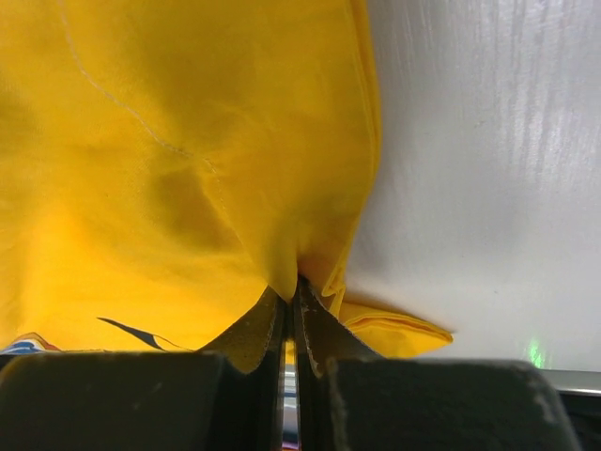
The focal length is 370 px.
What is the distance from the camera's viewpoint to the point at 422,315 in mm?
158

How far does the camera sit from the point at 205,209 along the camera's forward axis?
0.124 meters

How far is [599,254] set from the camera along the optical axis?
0.106 m

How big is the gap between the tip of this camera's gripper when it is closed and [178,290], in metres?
0.058

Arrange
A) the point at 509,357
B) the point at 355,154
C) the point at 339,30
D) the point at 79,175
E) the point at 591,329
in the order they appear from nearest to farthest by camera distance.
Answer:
the point at 339,30 → the point at 355,154 → the point at 79,175 → the point at 591,329 → the point at 509,357

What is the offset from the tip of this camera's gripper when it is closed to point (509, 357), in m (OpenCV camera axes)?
(0.109, 0.045, 0.035)

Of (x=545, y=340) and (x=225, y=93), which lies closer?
(x=225, y=93)

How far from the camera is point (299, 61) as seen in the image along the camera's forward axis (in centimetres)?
8.0

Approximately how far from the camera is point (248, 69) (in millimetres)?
85

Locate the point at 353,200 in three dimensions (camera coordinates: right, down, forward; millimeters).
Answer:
(15, -8, 105)

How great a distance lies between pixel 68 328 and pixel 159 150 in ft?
0.583

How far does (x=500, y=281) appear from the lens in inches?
4.97

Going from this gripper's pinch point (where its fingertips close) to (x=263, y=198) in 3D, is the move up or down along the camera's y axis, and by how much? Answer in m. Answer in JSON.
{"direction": "up", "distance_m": 0.029}

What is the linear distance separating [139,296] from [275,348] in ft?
0.428

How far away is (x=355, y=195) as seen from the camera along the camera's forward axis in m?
0.103

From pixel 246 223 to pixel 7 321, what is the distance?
0.175 m

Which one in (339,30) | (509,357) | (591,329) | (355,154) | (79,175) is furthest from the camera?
(509,357)

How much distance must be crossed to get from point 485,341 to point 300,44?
0.158 metres

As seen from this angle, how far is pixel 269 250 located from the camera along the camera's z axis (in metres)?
0.125

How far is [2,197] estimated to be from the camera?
0.135 meters

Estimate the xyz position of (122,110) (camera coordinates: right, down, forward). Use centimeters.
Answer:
(-4.9, -3.2, 10.0)

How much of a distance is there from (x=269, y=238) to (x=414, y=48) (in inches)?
2.88

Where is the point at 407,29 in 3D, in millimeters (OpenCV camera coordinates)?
(19, -35, 64)

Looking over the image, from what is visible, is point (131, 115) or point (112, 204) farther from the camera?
point (112, 204)

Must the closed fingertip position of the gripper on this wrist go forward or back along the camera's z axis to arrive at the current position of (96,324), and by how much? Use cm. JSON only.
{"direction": "forward", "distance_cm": 7.2}

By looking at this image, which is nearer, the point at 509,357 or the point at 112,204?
the point at 112,204

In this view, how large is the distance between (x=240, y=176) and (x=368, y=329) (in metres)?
0.095
